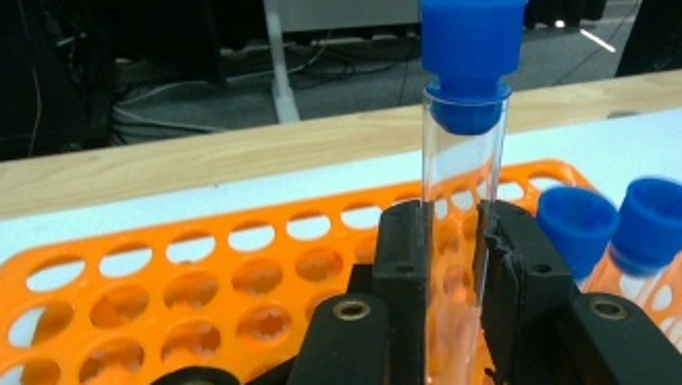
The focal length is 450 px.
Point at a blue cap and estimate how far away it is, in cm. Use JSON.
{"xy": [576, 217], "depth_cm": 9.2}
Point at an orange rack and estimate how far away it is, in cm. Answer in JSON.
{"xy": [113, 309], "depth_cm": 15.6}
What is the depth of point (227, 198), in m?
0.26
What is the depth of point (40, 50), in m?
1.03
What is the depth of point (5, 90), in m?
1.01
